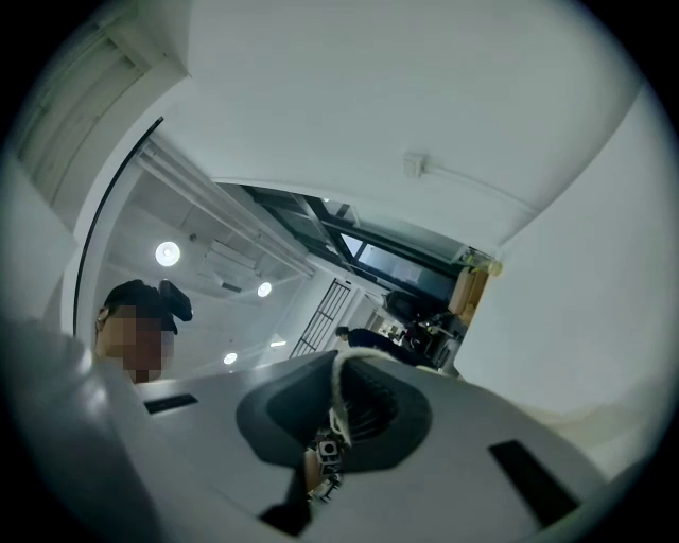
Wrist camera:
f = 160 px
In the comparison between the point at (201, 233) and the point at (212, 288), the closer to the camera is the point at (201, 233).
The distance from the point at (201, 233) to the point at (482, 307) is 5.08 metres.
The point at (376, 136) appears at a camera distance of 0.51 metres.
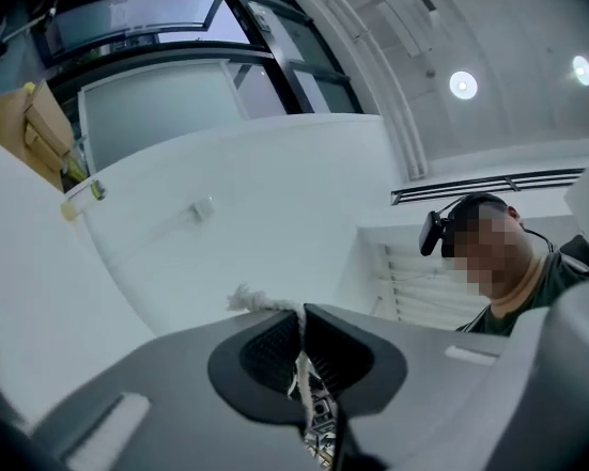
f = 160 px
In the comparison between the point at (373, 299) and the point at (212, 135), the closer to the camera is the point at (212, 135).
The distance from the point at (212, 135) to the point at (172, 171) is 0.27 metres.
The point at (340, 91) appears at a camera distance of 2.28 metres.
